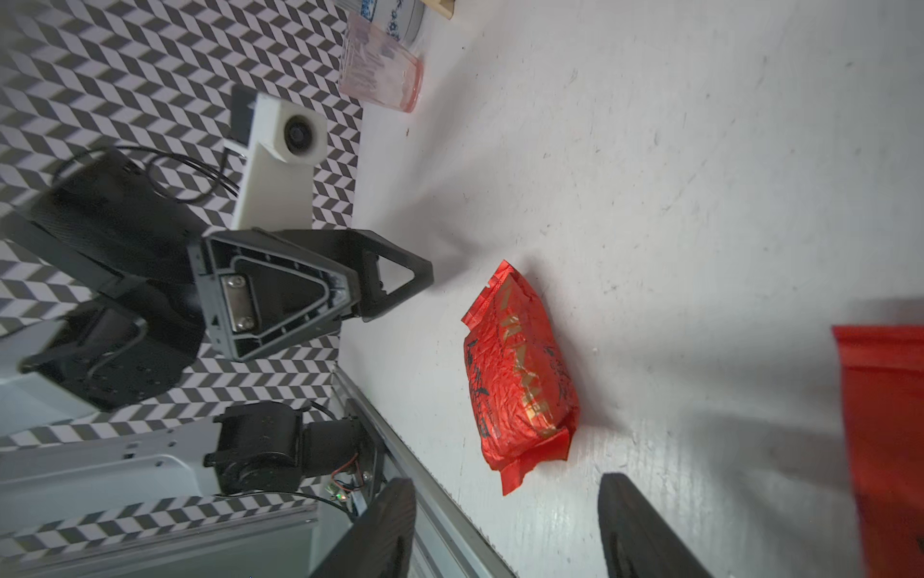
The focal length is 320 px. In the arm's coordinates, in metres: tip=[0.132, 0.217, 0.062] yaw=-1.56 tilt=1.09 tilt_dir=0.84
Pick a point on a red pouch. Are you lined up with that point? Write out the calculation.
Red pouch: at (521, 388)
Going straight down, the gripper lands at: (483, 484)
Error right in the picture ≈ -0.011 m, ignoring height (the point only appears right of the landing spot because of the viewpoint)
Error up in the picture ≈ 0.024 m
Picture right, in the arm's axes = (cos(yaw), sin(yaw)) = (cos(-1.56), sin(-1.56)) = (0.011, -1.000)
Picture up, in the arm's axes = (-sin(yaw), cos(yaw)) = (1.000, 0.011)
Move = error right × picture right + error up × picture up = -0.011 × (0.011, -1.000) + 0.024 × (1.000, 0.011) = (0.024, 0.011) m
New position = tip + move = (0.132, 0.217) + (0.024, 0.011) = (0.156, 0.228) m
Distance to move = √(0.024² + 0.011²) = 0.026 m
Lined up (within 0.02 m)? 0.026 ≥ 0.02, so no
